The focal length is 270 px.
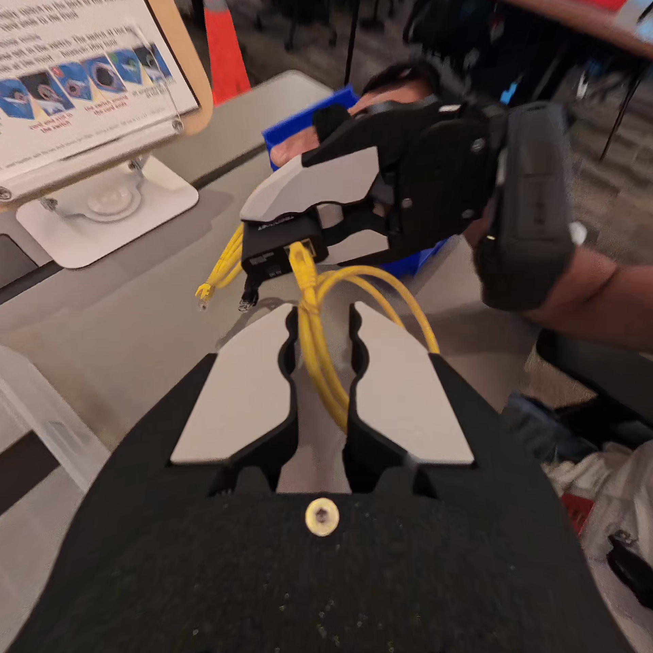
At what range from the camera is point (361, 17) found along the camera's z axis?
257.1 centimetres

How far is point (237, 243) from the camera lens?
239mm

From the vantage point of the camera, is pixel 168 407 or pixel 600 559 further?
pixel 600 559

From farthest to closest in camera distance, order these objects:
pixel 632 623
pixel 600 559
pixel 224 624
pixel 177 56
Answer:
pixel 177 56 > pixel 600 559 > pixel 632 623 > pixel 224 624

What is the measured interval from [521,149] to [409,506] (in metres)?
0.152

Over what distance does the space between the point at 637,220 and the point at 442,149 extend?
2.400m

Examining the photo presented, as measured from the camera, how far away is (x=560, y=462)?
1.266 feet

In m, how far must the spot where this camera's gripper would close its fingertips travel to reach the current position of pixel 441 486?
0.099

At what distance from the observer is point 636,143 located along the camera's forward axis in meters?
2.031

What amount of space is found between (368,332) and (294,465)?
253 millimetres

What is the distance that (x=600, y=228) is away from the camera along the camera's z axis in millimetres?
1576

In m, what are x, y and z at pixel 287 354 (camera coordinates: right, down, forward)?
(-0.014, 0.010, 0.098)

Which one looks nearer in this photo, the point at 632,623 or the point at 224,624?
the point at 224,624

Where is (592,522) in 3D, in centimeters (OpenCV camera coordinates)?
(28.0, 20.7, 28.9)

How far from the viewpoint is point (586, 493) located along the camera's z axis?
32.3cm

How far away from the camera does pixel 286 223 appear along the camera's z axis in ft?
0.557

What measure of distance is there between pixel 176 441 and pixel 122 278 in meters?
0.415

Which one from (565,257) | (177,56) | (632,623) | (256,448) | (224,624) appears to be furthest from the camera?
(177,56)

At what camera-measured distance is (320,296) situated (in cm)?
15.7

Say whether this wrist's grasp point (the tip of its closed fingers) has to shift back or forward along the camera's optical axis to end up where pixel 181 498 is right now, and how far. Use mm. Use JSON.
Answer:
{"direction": "back", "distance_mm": 88}

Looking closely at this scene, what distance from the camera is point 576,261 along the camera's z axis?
31.1cm

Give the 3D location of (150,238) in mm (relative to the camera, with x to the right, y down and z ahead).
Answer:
(-269, -134, 419)

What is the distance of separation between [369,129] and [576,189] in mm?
2338

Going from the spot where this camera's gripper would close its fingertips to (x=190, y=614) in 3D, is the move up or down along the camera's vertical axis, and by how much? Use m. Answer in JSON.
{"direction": "down", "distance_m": 0.050}

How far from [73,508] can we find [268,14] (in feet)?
11.700

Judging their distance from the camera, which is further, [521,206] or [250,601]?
[521,206]

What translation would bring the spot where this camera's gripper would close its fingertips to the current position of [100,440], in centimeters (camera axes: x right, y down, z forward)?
(-24.1, 13.2, 15.1)
